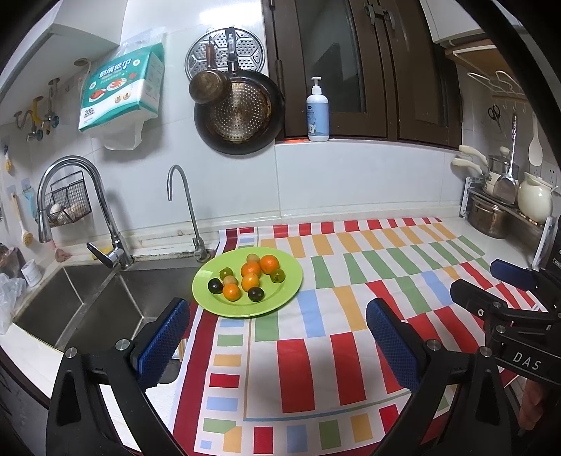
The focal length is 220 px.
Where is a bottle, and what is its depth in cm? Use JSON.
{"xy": [316, 103], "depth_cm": 48.2}
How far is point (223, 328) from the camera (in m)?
0.323
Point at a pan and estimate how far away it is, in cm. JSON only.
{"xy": [242, 124], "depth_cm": 45.8}
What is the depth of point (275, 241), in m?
0.580
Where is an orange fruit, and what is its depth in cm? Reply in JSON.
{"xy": [269, 263], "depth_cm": 42.6}
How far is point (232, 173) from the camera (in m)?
0.554
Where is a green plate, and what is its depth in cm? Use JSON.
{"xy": [277, 293], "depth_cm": 38.0}
